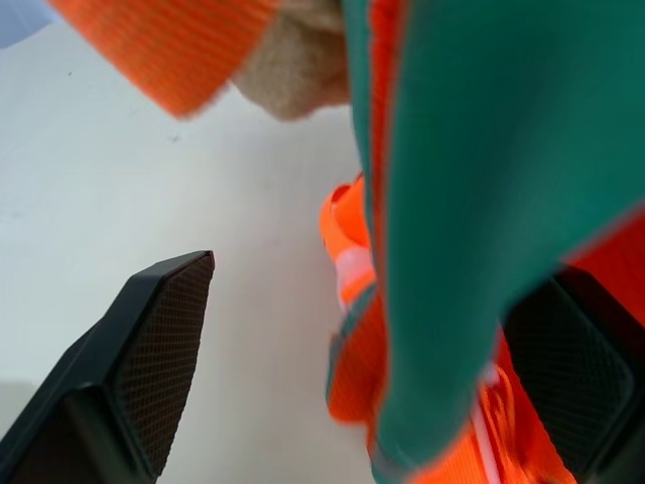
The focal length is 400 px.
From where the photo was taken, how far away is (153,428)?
0.07 meters

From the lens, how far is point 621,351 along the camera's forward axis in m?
0.06

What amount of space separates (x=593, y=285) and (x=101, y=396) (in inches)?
3.40

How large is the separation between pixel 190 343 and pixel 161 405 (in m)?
0.02

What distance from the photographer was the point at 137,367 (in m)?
0.06

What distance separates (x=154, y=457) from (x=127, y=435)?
0.01m

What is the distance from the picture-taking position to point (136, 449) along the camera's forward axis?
0.208ft

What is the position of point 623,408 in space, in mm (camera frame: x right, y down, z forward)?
(47, 26, 61)

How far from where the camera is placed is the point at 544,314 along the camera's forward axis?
0.08 m

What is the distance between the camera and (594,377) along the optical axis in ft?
0.22

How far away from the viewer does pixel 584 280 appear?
0.08 metres

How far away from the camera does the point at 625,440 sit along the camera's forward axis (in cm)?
6.3

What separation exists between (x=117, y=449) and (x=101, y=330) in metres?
0.02

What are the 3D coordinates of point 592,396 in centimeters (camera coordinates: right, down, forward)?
(4.6, 2.6, 6.6)

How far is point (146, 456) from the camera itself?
6.6cm

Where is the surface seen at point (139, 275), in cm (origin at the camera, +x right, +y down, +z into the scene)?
(-3.5, 0.7, 7.9)
